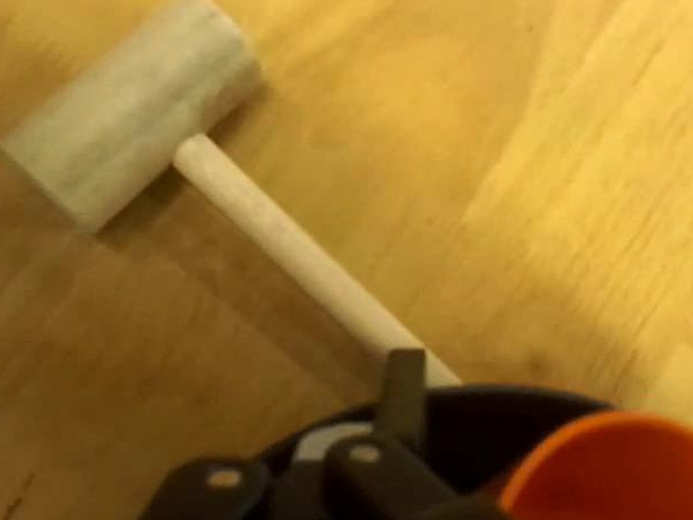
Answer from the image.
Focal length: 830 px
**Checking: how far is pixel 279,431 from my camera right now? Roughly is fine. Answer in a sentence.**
I'd estimate 219 mm.

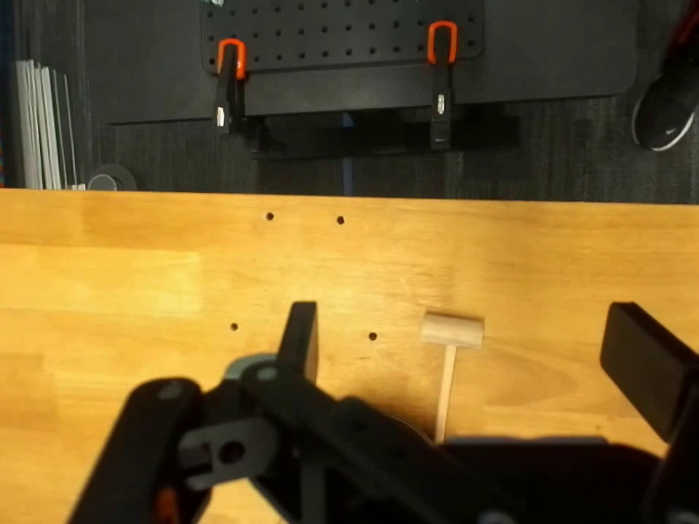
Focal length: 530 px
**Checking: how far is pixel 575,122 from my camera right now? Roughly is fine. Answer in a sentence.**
I'd estimate 1278 mm.

